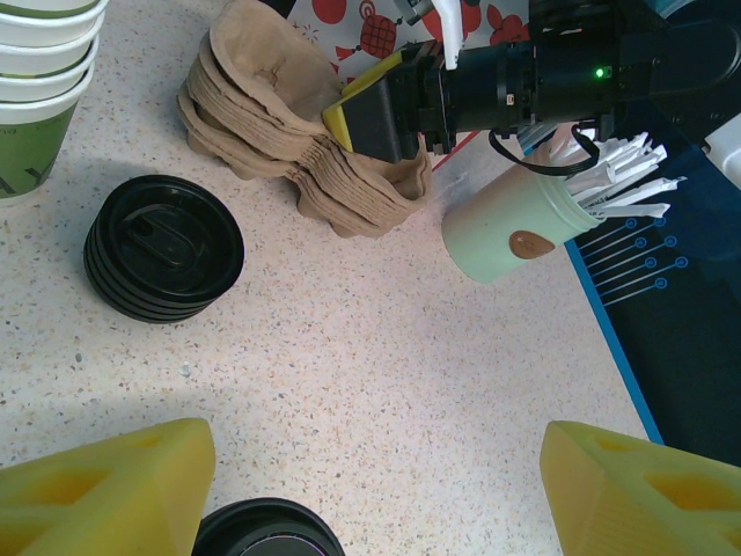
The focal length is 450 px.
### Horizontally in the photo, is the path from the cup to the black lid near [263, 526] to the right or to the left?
left

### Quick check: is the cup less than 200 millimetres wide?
Yes

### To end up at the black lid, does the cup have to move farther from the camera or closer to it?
closer

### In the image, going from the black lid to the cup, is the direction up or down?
up

